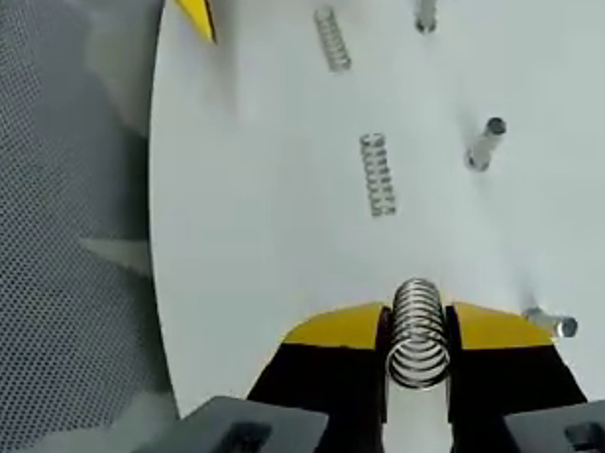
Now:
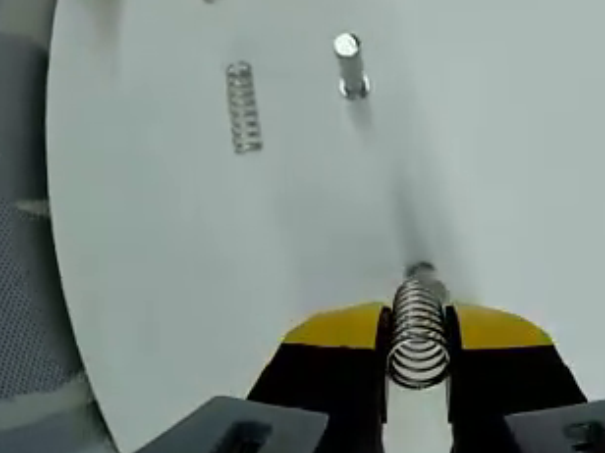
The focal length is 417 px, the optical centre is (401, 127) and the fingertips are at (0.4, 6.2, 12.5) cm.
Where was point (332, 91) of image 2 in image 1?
[458, 162]
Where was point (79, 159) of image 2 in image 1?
[191, 205]
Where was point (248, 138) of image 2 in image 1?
[385, 203]
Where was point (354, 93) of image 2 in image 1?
[480, 167]
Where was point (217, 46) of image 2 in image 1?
[346, 114]
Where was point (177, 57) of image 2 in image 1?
[306, 121]
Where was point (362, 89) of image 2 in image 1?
[486, 163]
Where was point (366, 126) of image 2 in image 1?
[485, 195]
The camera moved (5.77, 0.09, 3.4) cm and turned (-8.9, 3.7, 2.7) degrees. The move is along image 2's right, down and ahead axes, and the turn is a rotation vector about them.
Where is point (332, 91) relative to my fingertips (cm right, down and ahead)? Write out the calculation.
Match in image 1: (458, 162)
Lens distortion: small
With the camera's turn undone = (458, 162) rotated by (8.9, -3.7, -2.7) degrees = (431, 95)
Parallax in x = 431 - 332 = 99 px
Pixels from centre = 431 - 401 = 30 px
Depth = (focal length * move right - pixels from centre * move ahead) / parallax = (417 * 5.77 - 30 * 3.4) / 99 = (2406.09 - 102) / 99 = 2304.09 / 99 = 23.3 cm
Right of the camera = (x - centre x) * depth / focal length = (332 - 401) * 23.3 / 417 = -3.9 cm
Down from the camera = (y - centre y) * depth / focal length = (91 - 127) * 23.3 / 417 = -2.0 cm
From the fingertips = (right, down, depth) - fingertips = (-3.9, -2.0, 23.3) - (0.4, 6.2, 12.5) = (-4.3, -8.2, 10.8) cm
Is that point where the fingertips would close? no
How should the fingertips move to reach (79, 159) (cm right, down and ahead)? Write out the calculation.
Match in image 1: (191, 205)
Lens distortion: too large to triangulate
Estimated depth ≈ 21.5 cm
Right of the camera ≈ -21.3 cm
Down from the camera ≈ 2.2 cm
From the fingertips = (right, down, depth) - fingertips = (-21.3, 2.2, 21.5) - (0.4, 6.2, 12.5) = (-21.7, -4.0, 9.0) cm
Is that point where the fingertips would close? no
